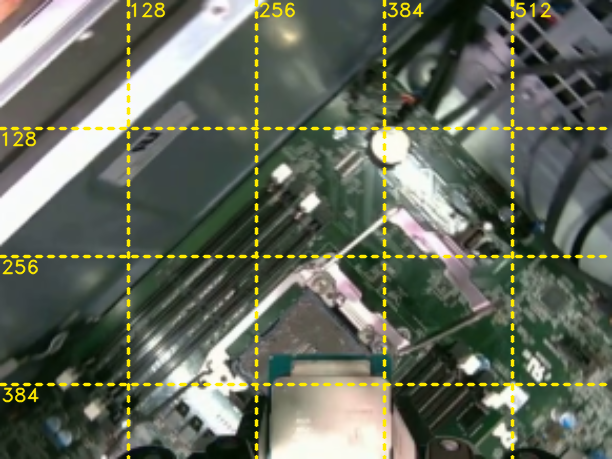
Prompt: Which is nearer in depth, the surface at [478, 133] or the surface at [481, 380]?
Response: the surface at [481, 380]

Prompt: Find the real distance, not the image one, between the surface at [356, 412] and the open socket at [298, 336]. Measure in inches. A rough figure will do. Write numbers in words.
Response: three inches

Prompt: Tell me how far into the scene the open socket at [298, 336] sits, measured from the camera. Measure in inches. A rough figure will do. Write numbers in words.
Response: nine inches

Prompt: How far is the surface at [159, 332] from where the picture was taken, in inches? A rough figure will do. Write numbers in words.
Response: nine inches

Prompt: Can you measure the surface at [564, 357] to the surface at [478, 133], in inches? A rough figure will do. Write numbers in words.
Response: five inches

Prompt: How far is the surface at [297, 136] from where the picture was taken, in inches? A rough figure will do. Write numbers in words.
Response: nine inches

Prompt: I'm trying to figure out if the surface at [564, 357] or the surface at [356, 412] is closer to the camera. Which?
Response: the surface at [356, 412]

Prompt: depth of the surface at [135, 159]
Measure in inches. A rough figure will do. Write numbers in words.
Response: five inches

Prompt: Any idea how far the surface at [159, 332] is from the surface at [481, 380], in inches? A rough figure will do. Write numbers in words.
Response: seven inches

